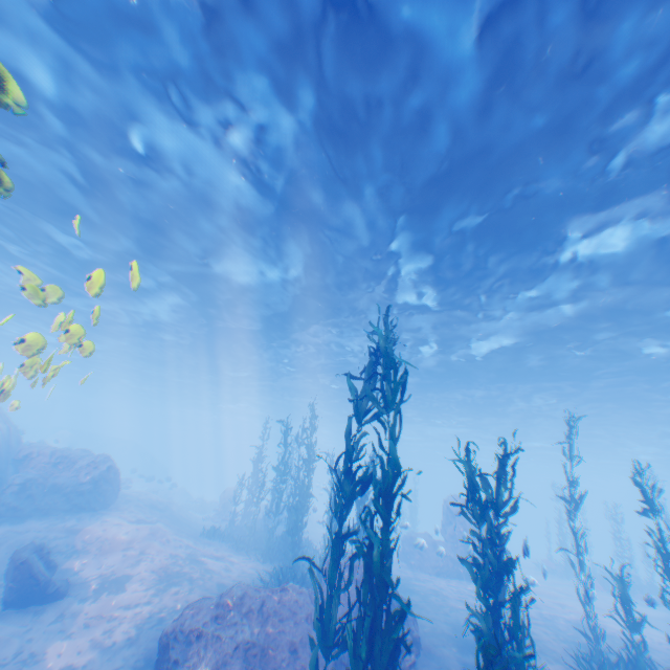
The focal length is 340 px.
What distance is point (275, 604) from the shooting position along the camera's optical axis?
29.8 ft

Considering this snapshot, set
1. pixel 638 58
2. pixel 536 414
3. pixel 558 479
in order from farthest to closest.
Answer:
pixel 558 479 > pixel 536 414 > pixel 638 58

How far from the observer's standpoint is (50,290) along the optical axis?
7.09 metres

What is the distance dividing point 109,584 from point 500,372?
23591 millimetres

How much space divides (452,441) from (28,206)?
50703 mm

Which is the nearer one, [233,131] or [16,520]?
[233,131]

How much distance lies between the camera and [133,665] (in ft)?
28.6

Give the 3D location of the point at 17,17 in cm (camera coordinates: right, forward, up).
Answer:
(-770, 812, 770)

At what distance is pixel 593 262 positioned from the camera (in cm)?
1271

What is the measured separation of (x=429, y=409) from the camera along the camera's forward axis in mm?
35188

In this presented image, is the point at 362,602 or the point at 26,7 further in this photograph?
the point at 26,7

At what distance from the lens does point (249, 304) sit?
19.7 m

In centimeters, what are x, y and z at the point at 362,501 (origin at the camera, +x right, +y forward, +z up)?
(120, 1455, -725)

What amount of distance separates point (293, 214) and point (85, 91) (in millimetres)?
6796

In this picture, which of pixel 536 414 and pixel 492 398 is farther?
pixel 536 414

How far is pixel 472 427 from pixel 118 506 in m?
35.2

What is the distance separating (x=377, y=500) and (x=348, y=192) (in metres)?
9.49

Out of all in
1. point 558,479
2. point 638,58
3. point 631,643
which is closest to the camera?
point 638,58

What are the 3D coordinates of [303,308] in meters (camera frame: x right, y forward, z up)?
(-1.83, 19.23, 1.53)

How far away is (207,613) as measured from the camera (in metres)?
8.16

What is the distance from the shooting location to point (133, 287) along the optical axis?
6.09m

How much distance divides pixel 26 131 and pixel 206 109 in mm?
6713

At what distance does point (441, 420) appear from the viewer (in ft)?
127
